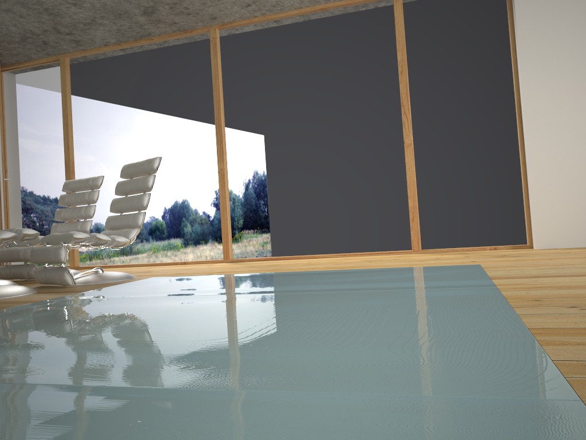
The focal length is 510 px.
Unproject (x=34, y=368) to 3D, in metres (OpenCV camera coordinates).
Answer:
(-0.68, 0.43, 1.34)

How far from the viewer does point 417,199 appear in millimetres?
4651

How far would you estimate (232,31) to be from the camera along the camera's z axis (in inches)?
205

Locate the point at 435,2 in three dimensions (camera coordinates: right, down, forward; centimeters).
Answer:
(131, -185, 464)

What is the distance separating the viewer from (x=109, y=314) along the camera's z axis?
7.23ft

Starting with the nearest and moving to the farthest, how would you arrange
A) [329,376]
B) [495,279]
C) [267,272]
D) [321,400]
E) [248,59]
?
[321,400]
[329,376]
[495,279]
[267,272]
[248,59]

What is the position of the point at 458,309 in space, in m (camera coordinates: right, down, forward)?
(0.58, 0.37, 1.78)

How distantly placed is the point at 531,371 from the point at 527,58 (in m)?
3.89

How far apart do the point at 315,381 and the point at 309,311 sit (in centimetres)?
86

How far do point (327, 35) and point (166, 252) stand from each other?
2.76 metres

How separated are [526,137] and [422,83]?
1030mm

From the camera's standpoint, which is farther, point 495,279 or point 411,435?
point 495,279

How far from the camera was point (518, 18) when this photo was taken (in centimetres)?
430

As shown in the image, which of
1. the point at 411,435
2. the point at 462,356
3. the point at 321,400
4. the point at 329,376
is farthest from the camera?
the point at 462,356

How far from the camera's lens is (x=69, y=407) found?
1006 millimetres

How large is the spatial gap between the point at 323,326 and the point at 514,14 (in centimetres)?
387

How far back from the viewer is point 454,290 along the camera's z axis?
2.24 metres

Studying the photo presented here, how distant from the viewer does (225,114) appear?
205 inches

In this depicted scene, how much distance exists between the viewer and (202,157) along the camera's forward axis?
528 centimetres

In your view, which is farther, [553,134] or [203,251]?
[203,251]

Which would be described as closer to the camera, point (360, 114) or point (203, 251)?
point (360, 114)

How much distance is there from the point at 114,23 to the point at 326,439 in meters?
5.12

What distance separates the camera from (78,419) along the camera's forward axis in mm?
938
